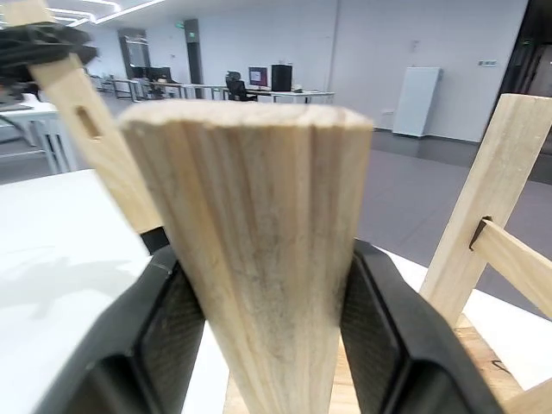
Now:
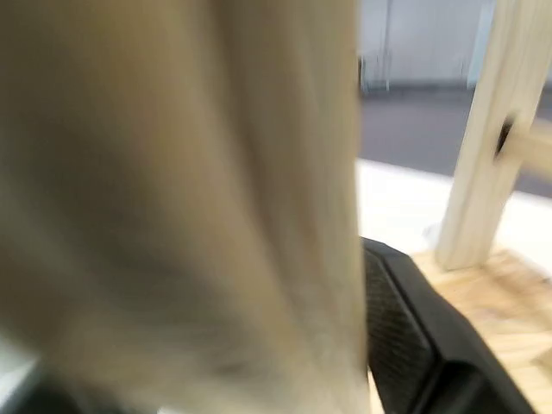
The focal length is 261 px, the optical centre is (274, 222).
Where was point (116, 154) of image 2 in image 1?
out of view
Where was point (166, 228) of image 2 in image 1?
out of view
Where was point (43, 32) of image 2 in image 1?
out of view
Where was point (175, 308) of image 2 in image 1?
out of view
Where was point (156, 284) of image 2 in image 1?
out of view
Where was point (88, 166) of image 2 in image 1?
out of view
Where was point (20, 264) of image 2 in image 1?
out of view
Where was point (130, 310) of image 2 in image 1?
out of view
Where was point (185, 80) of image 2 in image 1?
out of view
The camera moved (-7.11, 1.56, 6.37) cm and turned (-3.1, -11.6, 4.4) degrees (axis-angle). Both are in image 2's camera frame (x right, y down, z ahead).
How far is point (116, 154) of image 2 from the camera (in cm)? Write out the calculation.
Match in image 1: out of view, so can't triangulate
Depth ≈ 4.8 cm
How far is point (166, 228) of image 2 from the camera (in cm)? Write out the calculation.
Match in image 1: out of view, so can't triangulate
Depth ≈ 5.1 cm
